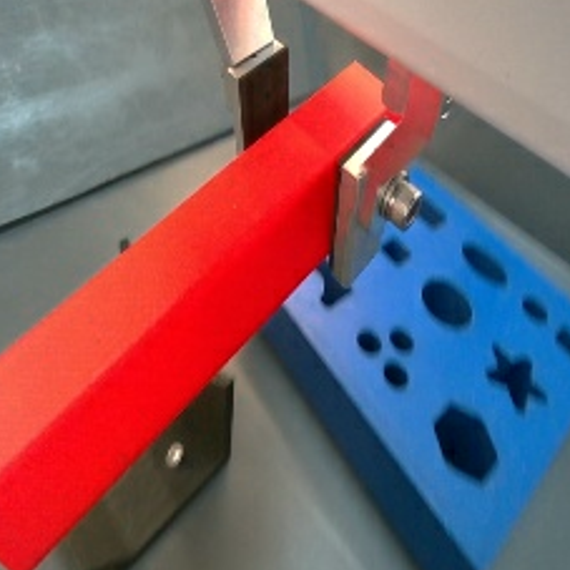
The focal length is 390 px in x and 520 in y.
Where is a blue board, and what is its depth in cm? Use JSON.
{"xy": [450, 377], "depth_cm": 28.4}
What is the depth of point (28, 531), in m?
0.10
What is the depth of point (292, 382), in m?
0.32
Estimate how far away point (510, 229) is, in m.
0.49
